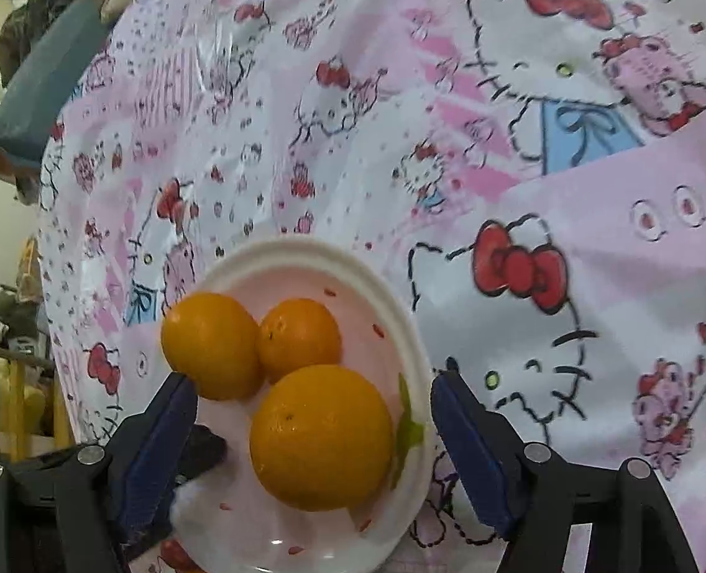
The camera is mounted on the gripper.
Query: At what distance from the camera does the spot at (220,539) appear? I need it in cm. No need to be exact. Don't use digits.
Result: eighteen centimetres
Query: At what distance from the camera does the spot at (109,512) appear? I need it in cm. No need to be exact. Don't use digits.
Result: five centimetres
Query: At what distance from the camera does the spot at (358,532) appear? I need it in cm. No need to be exact. Don't use digits.
Result: fifteen centimetres
Query: At what distance from the camera does the spot at (205,356) appear? I need it in cm. No need to be exact. Don't use digits.
Result: eighteen centimetres
Query: At what distance from the camera does the spot at (215,506) appear? I need it in cm. No need to be exact. Don't use digits.
Result: twenty centimetres
Query: At what distance from the camera does the spot at (501,167) appear? I need it in cm. No need to be exact. Don't use digits.
Result: sixteen centimetres
